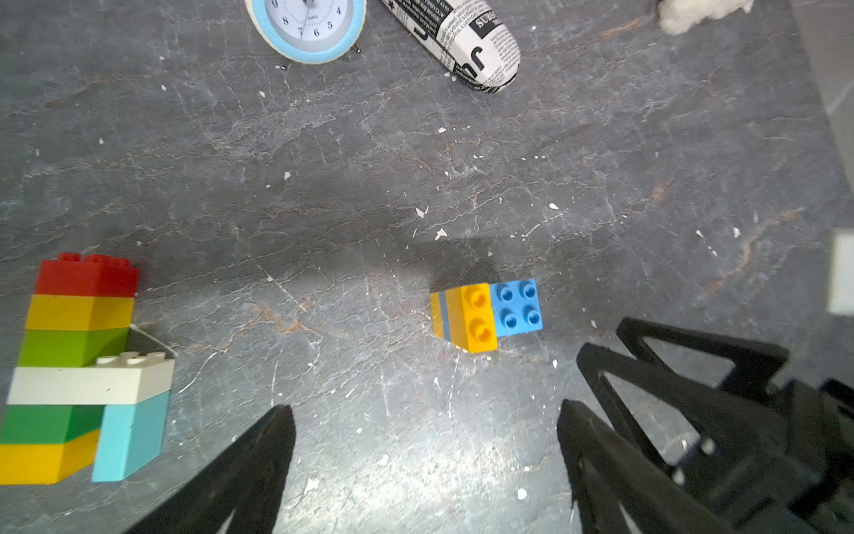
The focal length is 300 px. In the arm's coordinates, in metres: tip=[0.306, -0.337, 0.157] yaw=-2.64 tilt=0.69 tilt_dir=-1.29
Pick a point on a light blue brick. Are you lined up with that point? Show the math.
Light blue brick: at (131, 425)
Where the gripper would land if lowered straight down: (393, 362)
Offset right in the picture ≈ -0.153 m
Offset up in the picture ≈ -0.026 m
Picture right, in the arm's axes = (cos(yaw), sin(yaw)) = (cos(-2.64), sin(-2.64)) = (-0.877, -0.481)
Picture up, in the arm's axes = (-sin(yaw), cos(yaw)) = (0.481, -0.877)
Move = offset right * picture right + offset up * picture up = -0.153 * (-0.877, -0.481) + (-0.026) * (0.481, -0.877) = (0.122, 0.096) m
New position = tip + move = (0.306, -0.337) + (0.122, 0.096) = (0.428, -0.241) m
Length of the move = sqrt(0.122^2 + 0.096^2) = 0.155 m
Lined up (within 0.02 m)? 0.155 >= 0.02, so no
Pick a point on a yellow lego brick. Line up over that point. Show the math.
Yellow lego brick: at (90, 310)
Where the gripper would land if lowered straight down: (393, 362)
Offset right in the picture ≈ -0.183 m
Offset up in the picture ≈ 0.036 m
Picture right, in the arm's axes = (cos(yaw), sin(yaw)) = (cos(-2.64), sin(-2.64)) = (-0.877, -0.481)
Picture up, in the arm's axes = (-sin(yaw), cos(yaw)) = (0.481, -0.877)
Move = offset right * picture right + offset up * picture up = -0.183 * (-0.877, -0.481) + 0.036 * (0.481, -0.877) = (0.178, 0.056) m
New position = tip + move = (0.306, -0.337) + (0.178, 0.056) = (0.484, -0.281) m
Length of the move = sqrt(0.178^2 + 0.056^2) = 0.187 m
Lined up to begin with (within 0.02 m)? 0.187 >= 0.02, so no
